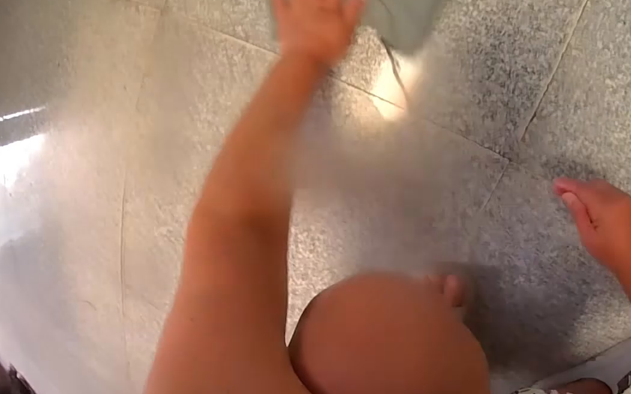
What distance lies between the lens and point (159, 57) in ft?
1.869

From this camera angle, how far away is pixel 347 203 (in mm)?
548

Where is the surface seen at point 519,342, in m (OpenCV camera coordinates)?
(0.354, 0.272, 0.557)

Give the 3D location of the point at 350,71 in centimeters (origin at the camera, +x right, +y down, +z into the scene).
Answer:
(4.4, -17.0, 48.2)

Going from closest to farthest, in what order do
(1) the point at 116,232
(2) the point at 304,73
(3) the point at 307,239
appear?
(2) the point at 304,73 → (3) the point at 307,239 → (1) the point at 116,232

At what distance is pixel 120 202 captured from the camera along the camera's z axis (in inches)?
27.59

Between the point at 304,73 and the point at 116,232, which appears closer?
the point at 304,73

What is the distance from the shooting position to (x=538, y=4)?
0.374 m

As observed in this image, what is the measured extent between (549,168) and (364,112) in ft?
0.914

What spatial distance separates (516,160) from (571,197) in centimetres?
11.9

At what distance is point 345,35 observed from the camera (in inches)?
17.25

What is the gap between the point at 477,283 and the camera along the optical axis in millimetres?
535

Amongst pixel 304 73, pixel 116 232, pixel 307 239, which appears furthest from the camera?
pixel 116 232

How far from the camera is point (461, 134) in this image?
46.8cm

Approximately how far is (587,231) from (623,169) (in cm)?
18.5

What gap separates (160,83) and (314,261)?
40.2 centimetres

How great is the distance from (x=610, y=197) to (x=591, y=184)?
0.030 meters

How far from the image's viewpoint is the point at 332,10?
16.88 inches

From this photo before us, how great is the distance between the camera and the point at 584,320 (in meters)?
0.509

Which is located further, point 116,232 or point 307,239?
point 116,232

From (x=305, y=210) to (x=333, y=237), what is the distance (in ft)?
0.197

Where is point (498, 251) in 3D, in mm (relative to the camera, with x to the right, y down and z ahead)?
(276, 87, 510)
